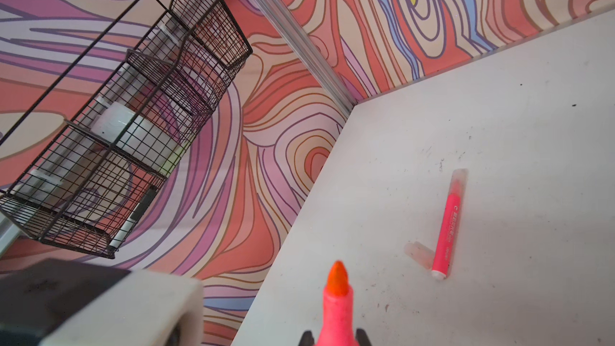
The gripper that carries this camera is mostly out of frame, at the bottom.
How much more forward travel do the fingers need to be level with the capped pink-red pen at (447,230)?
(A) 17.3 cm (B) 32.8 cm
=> (A) 17.3 cm
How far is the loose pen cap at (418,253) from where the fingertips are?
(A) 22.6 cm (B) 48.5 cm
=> (A) 22.6 cm
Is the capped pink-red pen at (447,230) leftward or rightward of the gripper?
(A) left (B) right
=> (B) right
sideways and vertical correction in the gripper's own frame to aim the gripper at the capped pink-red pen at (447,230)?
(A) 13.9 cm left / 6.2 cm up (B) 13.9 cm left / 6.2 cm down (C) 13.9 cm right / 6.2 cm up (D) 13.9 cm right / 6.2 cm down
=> (D) 13.9 cm right / 6.2 cm down
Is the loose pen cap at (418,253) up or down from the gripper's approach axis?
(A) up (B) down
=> (B) down
